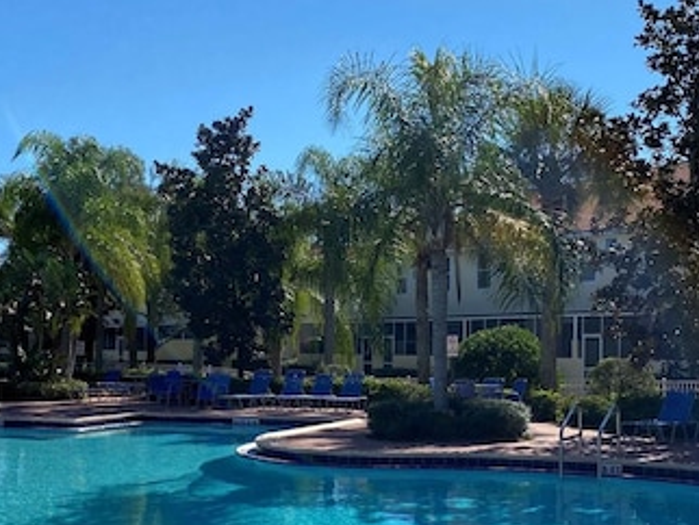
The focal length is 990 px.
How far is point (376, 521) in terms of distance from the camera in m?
12.5

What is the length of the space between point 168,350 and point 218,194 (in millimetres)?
23049

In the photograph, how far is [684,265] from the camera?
18174 millimetres

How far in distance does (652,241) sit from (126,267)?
754 inches

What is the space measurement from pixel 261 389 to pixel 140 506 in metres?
15.4

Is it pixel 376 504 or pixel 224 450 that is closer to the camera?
pixel 376 504

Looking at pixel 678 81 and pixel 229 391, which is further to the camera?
pixel 229 391

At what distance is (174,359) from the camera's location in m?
50.7

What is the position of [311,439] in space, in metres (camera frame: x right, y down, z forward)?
(-0.77, 3.58, 19.75)

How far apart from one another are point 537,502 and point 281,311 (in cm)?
1757

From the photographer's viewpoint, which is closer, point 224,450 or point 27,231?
point 224,450

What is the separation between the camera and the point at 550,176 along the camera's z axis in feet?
80.3

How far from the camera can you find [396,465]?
16.8 meters

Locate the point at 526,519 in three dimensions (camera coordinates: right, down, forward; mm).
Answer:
(2286, 3320, 12404)

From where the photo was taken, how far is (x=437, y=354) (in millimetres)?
19786

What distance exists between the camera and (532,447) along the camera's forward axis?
58.3 ft

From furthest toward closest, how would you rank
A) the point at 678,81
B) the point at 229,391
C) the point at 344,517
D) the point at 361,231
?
the point at 229,391
the point at 361,231
the point at 678,81
the point at 344,517

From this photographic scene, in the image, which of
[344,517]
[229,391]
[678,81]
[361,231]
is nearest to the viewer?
[344,517]

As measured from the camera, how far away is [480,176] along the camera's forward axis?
19.6 metres

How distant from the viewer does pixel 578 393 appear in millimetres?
24956

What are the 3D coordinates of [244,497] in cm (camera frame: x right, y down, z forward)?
(-156, 348, 1441)

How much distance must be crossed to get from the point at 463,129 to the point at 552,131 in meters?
5.00

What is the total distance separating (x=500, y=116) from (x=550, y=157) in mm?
5024
